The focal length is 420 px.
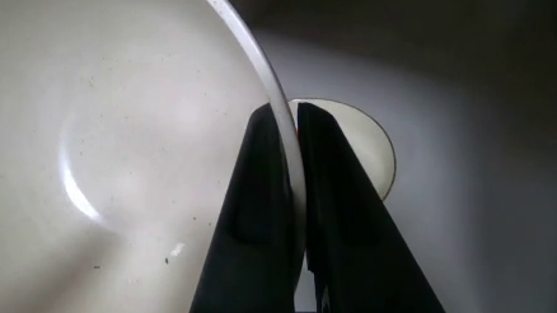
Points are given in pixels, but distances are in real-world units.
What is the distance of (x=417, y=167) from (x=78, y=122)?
0.866 ft

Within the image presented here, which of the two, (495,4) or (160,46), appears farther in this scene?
(495,4)

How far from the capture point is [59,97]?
0.160 metres

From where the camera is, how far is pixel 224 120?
0.486 ft

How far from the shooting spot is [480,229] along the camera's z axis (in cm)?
30.7

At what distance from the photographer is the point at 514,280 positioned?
284mm

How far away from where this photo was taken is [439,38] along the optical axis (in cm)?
42.4

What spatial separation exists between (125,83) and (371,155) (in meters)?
0.244

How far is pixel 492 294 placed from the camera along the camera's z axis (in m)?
0.283

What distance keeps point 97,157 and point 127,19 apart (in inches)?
2.40

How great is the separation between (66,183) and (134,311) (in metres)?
0.060

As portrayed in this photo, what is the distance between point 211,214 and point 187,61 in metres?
0.058

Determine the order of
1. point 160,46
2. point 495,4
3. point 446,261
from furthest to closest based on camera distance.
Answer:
point 495,4, point 446,261, point 160,46

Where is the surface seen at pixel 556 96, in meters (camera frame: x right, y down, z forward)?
(0.234, -0.051, 0.356)

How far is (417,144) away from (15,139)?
29.5cm

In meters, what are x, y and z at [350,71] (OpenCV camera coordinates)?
(0.073, -0.087, 0.423)

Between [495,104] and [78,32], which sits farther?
[495,104]

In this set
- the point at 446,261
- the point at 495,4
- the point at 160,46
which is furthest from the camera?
the point at 495,4

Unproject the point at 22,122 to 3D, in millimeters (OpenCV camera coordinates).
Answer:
(-102, -13, 160)

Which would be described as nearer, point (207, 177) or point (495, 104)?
point (207, 177)

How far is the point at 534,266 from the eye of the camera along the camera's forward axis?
11.24 inches

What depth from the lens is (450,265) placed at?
0.298 metres

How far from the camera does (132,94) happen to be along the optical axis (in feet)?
0.522
